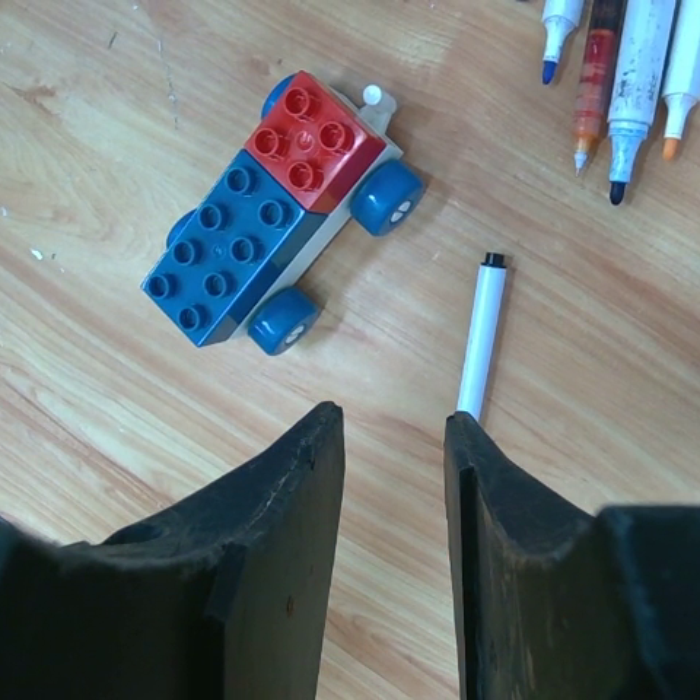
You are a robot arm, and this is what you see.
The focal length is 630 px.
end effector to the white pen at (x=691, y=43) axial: 11.9 centimetres
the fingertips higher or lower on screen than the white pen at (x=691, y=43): lower
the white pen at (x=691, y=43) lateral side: right
